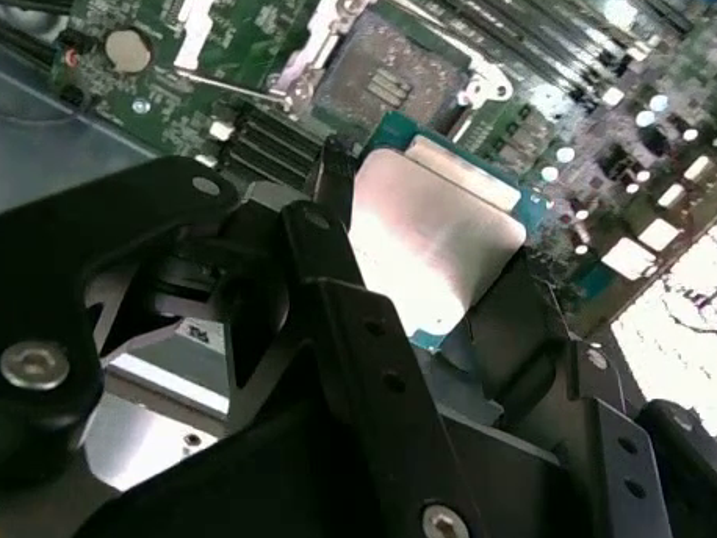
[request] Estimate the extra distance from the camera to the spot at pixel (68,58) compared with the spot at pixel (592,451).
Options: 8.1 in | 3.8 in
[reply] 8.1 in
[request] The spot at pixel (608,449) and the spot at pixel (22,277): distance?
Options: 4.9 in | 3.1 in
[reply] 3.1 in
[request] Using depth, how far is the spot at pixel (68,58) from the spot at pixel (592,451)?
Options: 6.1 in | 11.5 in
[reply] 11.5 in
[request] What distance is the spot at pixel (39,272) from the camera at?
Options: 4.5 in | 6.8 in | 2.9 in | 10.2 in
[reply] 2.9 in
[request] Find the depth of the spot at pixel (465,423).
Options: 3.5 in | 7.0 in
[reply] 3.5 in
